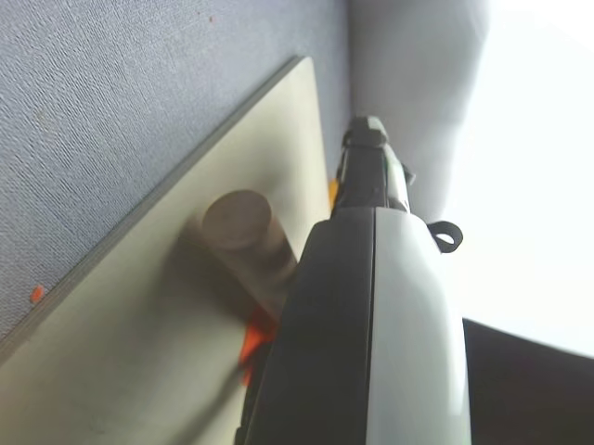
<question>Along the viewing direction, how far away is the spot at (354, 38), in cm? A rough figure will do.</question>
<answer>23 cm</answer>
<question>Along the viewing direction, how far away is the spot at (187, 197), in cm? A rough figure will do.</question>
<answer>11 cm</answer>
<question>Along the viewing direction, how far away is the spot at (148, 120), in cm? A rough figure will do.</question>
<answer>9 cm</answer>
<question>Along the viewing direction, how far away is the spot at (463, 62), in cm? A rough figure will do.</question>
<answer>22 cm</answer>
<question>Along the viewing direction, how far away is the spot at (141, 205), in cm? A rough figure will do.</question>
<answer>9 cm</answer>
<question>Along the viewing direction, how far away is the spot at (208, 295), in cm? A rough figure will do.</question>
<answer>13 cm</answer>
